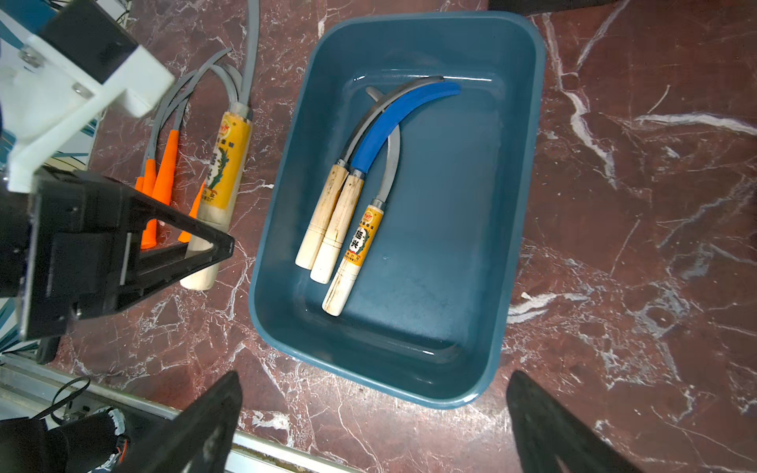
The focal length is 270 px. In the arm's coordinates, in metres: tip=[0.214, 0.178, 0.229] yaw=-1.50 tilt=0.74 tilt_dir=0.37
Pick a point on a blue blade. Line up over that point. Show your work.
Blue blade: pixel (429, 92)
Spot straight below the gripper: (423, 329)
Offset right in the picture ~ 0.021 m
Offset up in the picture ~ 0.266 m
Picture right, in the arm's axes = (cos(yaw), sin(yaw)) = (cos(-1.50), sin(-1.50)) = (0.071, -0.997)
Picture up, in the arm's axes = (-sin(yaw), cos(yaw)) = (0.997, 0.071)
Move = offset right * picture right + offset up * picture up = 0.021 * (0.071, -0.997) + 0.266 * (0.997, 0.071) = (0.267, -0.002) m
New position = tip + move = (0.214, 0.178) + (0.267, -0.002) = (0.481, 0.176) m
Length of the move = sqrt(0.267**2 + (-0.002)**2) = 0.267 m
Lined up to begin with (within 0.02 m)? 0.267 >= 0.02, so no
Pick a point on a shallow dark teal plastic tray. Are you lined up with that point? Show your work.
Shallow dark teal plastic tray: pixel (414, 339)
Spot straight below the gripper: (423, 329)
Offset right in the picture ~ -0.010 m
Offset up in the picture ~ -0.009 m
Picture right, in the arm's axes = (cos(yaw), sin(yaw)) = (cos(-1.50), sin(-1.50)) = (0.071, -0.997)
Picture up, in the arm's axes = (-sin(yaw), cos(yaw)) = (0.997, 0.071)
Move = offset right * picture right + offset up * picture up = -0.010 * (0.071, -0.997) + (-0.009) * (0.997, 0.071) = (-0.010, 0.009) m
New position = tip + move = (0.214, 0.178) + (-0.010, 0.009) = (0.204, 0.187) m
Length of the move = sqrt((-0.010)**2 + 0.009**2) = 0.013 m
Lined up (within 0.02 m)? 0.013 < 0.02, so yes
